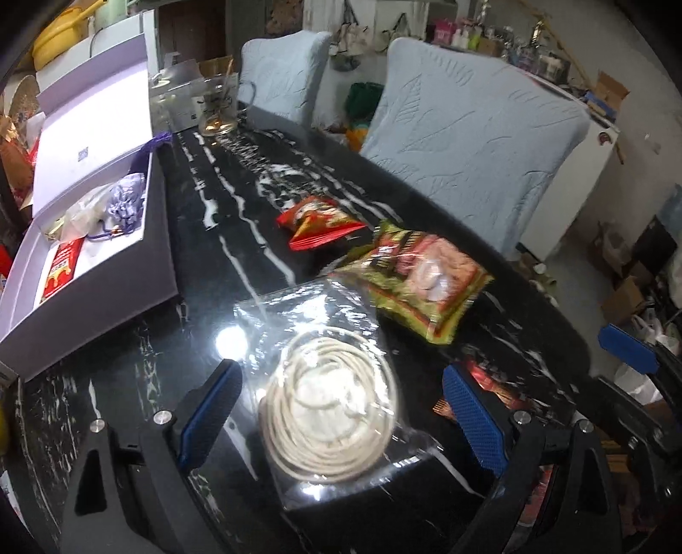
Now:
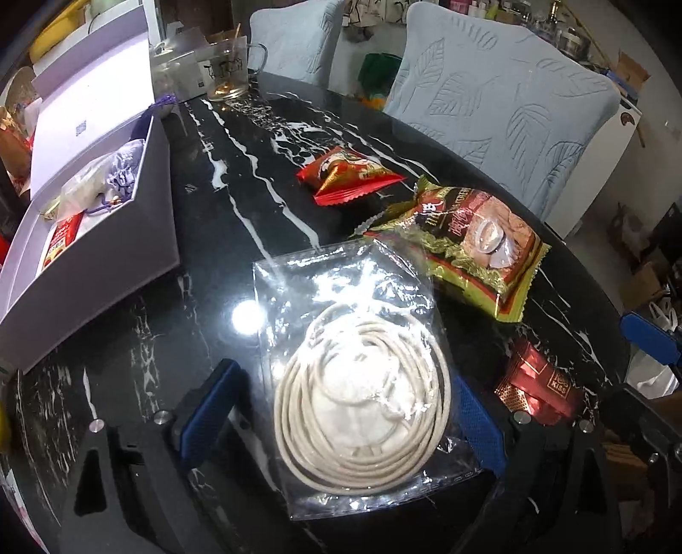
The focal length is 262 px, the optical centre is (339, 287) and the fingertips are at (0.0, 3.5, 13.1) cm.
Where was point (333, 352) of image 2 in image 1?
[304, 369]
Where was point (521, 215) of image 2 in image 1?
[470, 252]
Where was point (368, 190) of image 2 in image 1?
[333, 237]
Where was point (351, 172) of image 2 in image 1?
[320, 221]
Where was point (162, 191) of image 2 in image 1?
[161, 227]
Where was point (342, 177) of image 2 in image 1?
[313, 226]
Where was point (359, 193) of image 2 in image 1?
[326, 239]
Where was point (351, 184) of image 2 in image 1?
[320, 231]
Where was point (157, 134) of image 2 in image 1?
[155, 172]
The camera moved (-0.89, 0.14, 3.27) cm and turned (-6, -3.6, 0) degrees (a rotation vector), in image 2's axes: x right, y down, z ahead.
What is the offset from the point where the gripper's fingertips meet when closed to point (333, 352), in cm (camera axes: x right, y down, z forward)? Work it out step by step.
Same point in image 1: (304, 369)
Lens distortion: too large to triangulate
Estimated depth ≈ 10.3 cm
Right of the camera = (x − centre x) × depth ÷ focal length = (333 − 339) × 10.3 ÷ 262 = -0.2 cm
Down from the camera = (y − centre y) × depth ÷ focal length = (352 − 287) × 10.3 ÷ 262 = 2.6 cm
From the fingertips = (right, down, depth) − fingertips = (-0.2, 2.6, 10.3) − (0.0, 3.5, 13.1) = (-0.2, -0.9, -2.8) cm
Is that point where the fingertips would close? maybe
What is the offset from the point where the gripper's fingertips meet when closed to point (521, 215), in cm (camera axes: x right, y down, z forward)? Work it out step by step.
Same point in image 1: (470, 252)
Lens distortion: too large to triangulate
Estimated depth ≈ 17.8 cm
Right of the camera ≈ 15.6 cm
Down from the camera ≈ -6.2 cm
From the fingertips = (right, down, depth) − fingertips = (15.6, -6.2, 17.8) − (0.0, 3.5, 13.1) = (15.6, -9.7, 4.7) cm
Is that point where the fingertips would close? no
